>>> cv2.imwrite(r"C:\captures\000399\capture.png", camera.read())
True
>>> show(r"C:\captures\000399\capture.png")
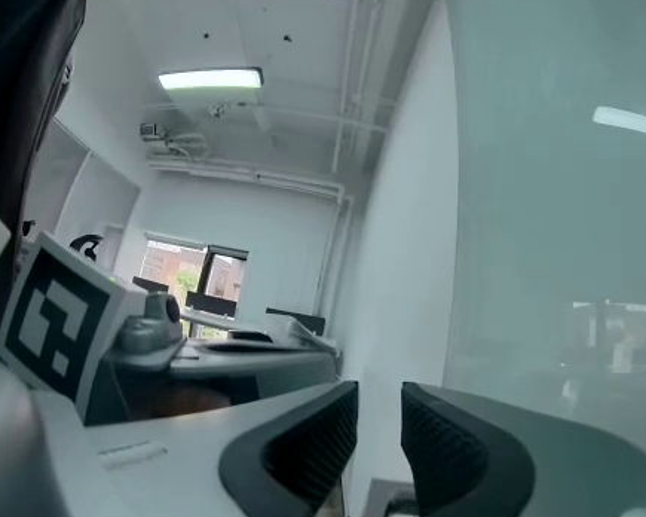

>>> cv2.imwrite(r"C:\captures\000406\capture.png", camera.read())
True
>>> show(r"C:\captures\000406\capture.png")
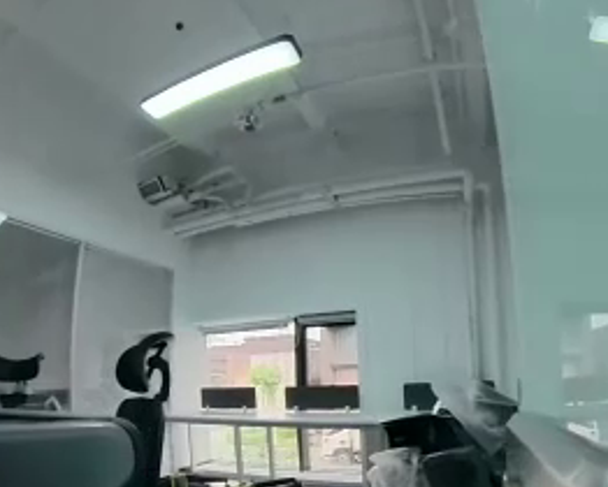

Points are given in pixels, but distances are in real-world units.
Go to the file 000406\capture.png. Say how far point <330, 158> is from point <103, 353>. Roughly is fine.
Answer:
3.2m
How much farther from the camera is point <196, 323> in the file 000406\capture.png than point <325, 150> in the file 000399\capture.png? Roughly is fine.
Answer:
0.8m
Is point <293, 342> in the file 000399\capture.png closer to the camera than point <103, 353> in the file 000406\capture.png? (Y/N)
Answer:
Y
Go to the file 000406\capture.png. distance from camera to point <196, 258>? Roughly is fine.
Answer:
4.9m
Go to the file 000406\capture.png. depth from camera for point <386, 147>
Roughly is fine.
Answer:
3.9m
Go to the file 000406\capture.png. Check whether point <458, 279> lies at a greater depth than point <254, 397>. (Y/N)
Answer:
N
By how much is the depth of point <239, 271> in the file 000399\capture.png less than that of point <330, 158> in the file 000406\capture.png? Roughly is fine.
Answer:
0.6m
